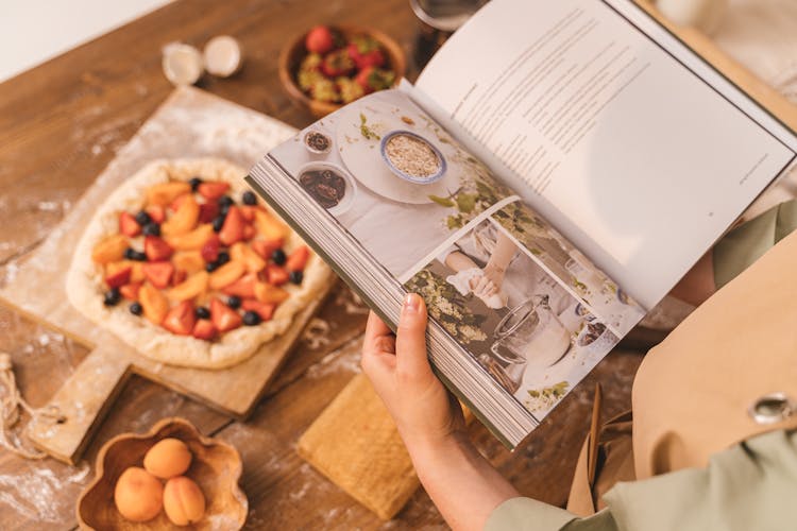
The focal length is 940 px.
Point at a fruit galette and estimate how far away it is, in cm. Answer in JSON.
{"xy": [192, 266], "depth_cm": 91.6}
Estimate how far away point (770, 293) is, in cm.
63.7
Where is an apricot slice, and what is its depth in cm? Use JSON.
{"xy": [190, 239], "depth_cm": 92.5}
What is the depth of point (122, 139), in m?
0.982
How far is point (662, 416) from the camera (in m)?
0.645
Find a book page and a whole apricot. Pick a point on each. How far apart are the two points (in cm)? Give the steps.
Book page: pixel (458, 246), depth ≈ 70.8 cm
Whole apricot: pixel (138, 495), depth ≈ 75.6 cm
Gap across the image ≈ 32.2 cm
Depth gap = 75.6 - 70.8 = 4.8 cm
Straight-line distance = sqrt(gap across the image^2 + depth gap^2) = sqrt(32.2^2 + 4.8^2) = 32.6 cm
